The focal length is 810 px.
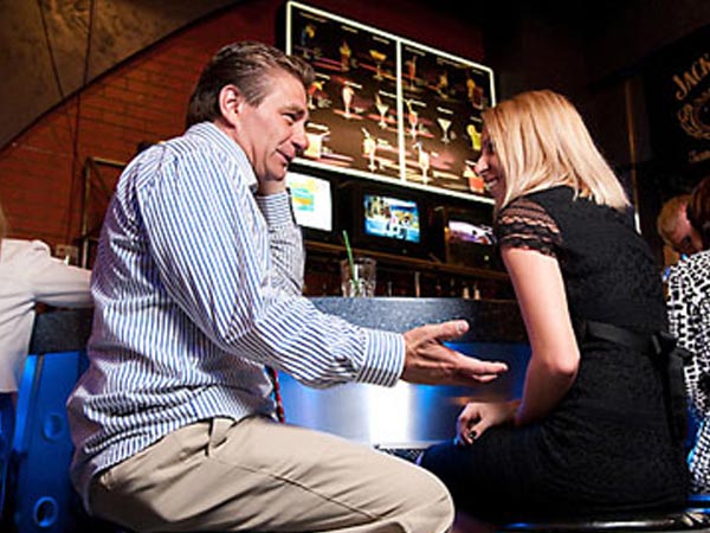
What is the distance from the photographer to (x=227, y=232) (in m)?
1.08

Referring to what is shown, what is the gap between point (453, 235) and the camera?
4.86m

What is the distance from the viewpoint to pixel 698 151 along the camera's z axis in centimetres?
502

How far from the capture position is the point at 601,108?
5.93 m

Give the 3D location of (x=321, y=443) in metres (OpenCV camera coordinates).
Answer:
(-0.05, 0.24, 1.08)

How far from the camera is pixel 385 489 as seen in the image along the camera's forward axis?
1046mm

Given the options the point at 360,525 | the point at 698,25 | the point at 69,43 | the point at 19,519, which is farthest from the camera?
the point at 698,25

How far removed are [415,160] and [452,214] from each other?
42 centimetres

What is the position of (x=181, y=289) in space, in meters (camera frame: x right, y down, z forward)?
(-0.23, 0.03, 1.08)

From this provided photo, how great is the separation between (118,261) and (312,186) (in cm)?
323

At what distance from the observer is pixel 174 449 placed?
1.04 meters

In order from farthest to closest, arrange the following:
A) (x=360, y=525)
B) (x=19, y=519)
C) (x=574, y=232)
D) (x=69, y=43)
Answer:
(x=69, y=43)
(x=19, y=519)
(x=574, y=232)
(x=360, y=525)

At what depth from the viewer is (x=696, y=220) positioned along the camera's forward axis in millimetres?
2098

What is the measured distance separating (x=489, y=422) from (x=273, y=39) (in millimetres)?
4123

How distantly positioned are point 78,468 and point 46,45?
3.68 m

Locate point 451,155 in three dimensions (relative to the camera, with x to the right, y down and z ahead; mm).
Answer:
(617, -707, 5168)

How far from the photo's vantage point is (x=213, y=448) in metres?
1.05

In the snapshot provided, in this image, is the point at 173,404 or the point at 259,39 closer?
the point at 173,404

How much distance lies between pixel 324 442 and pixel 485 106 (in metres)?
4.57

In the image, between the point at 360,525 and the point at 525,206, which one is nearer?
the point at 360,525

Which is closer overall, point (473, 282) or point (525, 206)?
point (525, 206)

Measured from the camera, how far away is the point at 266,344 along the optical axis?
1.04 meters

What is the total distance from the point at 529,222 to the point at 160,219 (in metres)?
0.61
